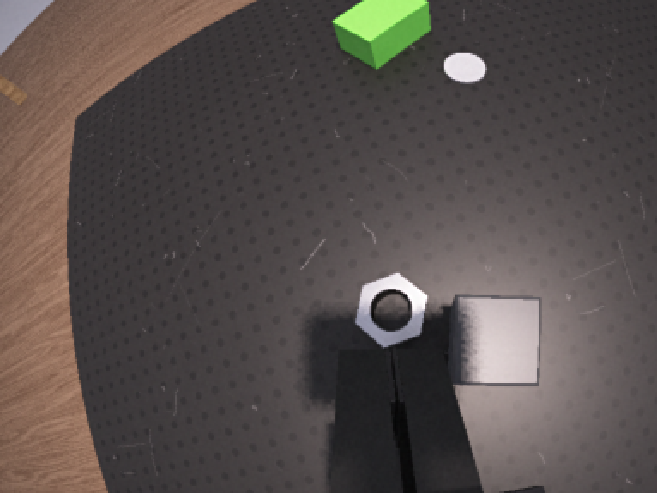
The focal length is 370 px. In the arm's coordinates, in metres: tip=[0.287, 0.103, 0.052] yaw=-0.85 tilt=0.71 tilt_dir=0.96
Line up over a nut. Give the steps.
Nut: pixel (383, 287)
Spot straight below the gripper: (399, 369)
Error right in the image: about -0.004 m
Error up in the image: about 0.032 m
Image right, in the arm's axes = (cos(yaw), sin(yaw)) = (cos(-0.85), sin(-0.85)) = (0.660, -0.751)
Image up, in the arm's axes = (-sin(yaw), cos(yaw)) = (0.751, 0.660)
Move = error right * image right + error up * image up = -0.004 * (0.660, -0.751) + 0.032 * (0.751, 0.660) = (0.021, 0.024) m
New position = tip + move = (0.287, 0.103) + (0.021, 0.024) = (0.308, 0.127) m
Distance to move = sqrt(0.021^2 + 0.024^2) = 0.032 m
Lined up before the move (within 0.02 m)? 0.032 >= 0.02, so no
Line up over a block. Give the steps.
Block: pixel (494, 340)
Spot straight below the gripper: (399, 369)
Error right in the image: about 0.036 m
Error up in the image: about 0.009 m
Image right, in the arm's axes = (cos(yaw), sin(yaw)) = (cos(-0.85), sin(-0.85)) = (0.660, -0.751)
Image up, in the arm's axes = (-sin(yaw), cos(yaw)) = (0.751, 0.660)
Move = error right * image right + error up * image up = 0.036 * (0.660, -0.751) + 0.009 * (0.751, 0.660) = (0.031, -0.021) m
New position = tip + move = (0.287, 0.103) + (0.031, -0.021) = (0.318, 0.082) m
Distance to move = sqrt(0.031^2 + (-0.021)^2) = 0.037 m
Lined up before the move (within 0.02 m)? 0.037 >= 0.02, so no
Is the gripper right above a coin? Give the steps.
Coin: pixel (464, 67)
Spot straight below the gripper: (399, 369)
Error right in the image: about 0.043 m
Error up in the image: about 0.153 m
Image right, in the arm's axes = (cos(yaw), sin(yaw)) = (cos(-0.85), sin(-0.85)) = (0.660, -0.751)
Image up, in the arm's axes = (-sin(yaw), cos(yaw)) = (0.751, 0.660)
Move = error right * image right + error up * image up = 0.043 * (0.660, -0.751) + 0.153 * (0.751, 0.660) = (0.143, 0.069) m
New position = tip + move = (0.287, 0.103) + (0.143, 0.069) = (0.430, 0.172) m
Distance to move = sqrt(0.143^2 + 0.069^2) = 0.159 m
Lined up (within 0.02 m)? 0.159 >= 0.02, so no
